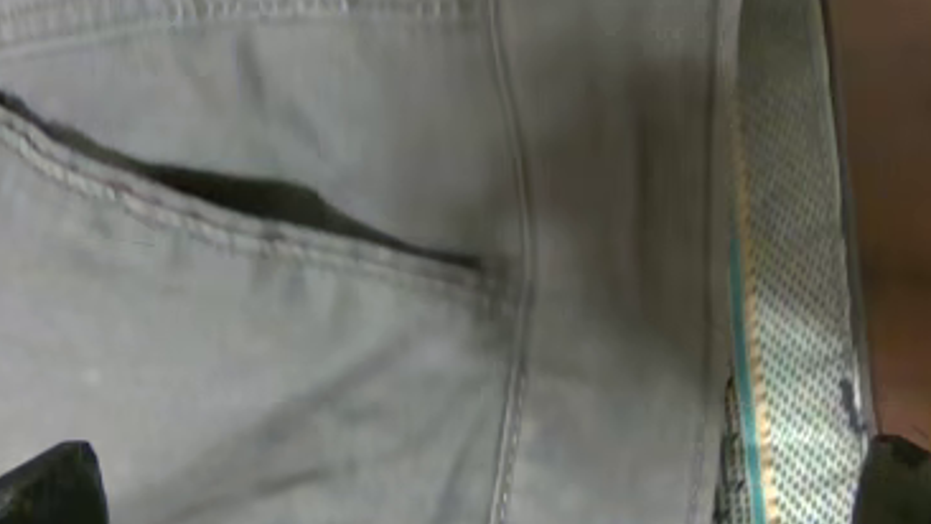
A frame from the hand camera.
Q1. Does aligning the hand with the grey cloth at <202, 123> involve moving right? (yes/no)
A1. No

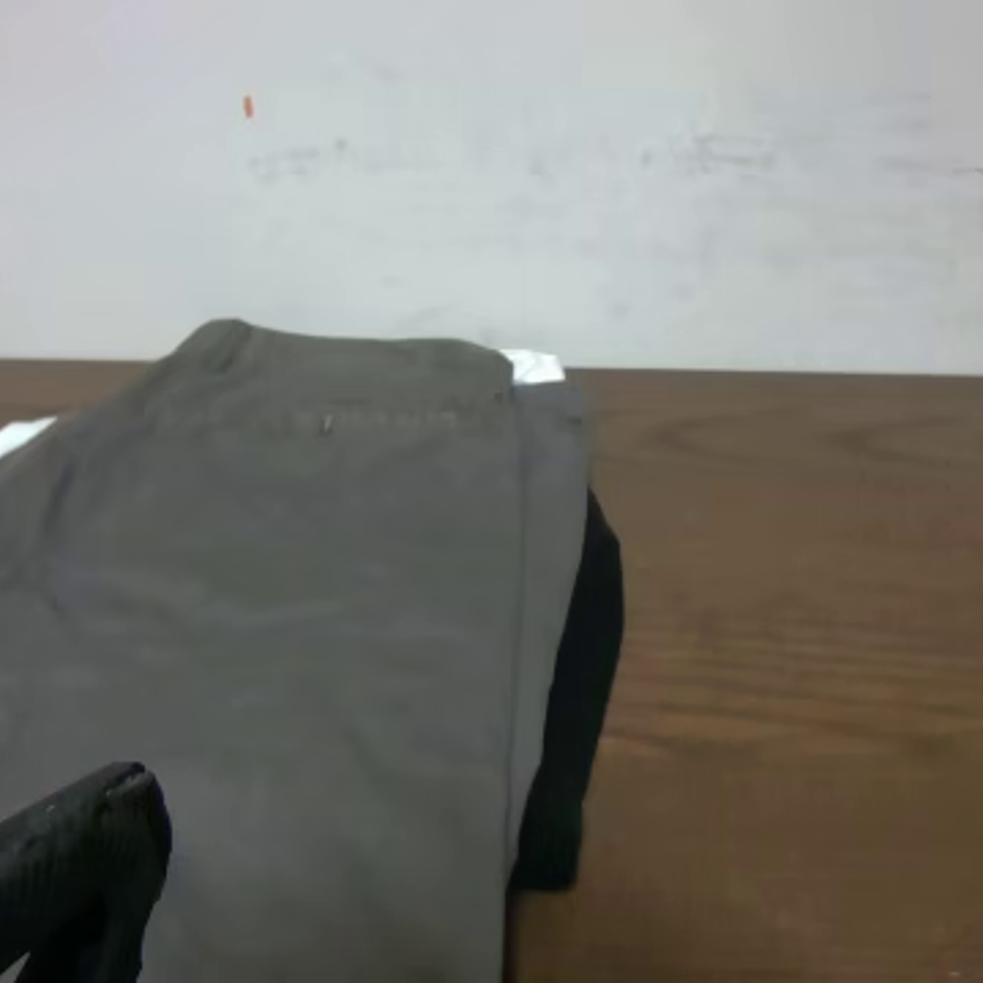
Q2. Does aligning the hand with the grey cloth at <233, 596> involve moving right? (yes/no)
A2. No

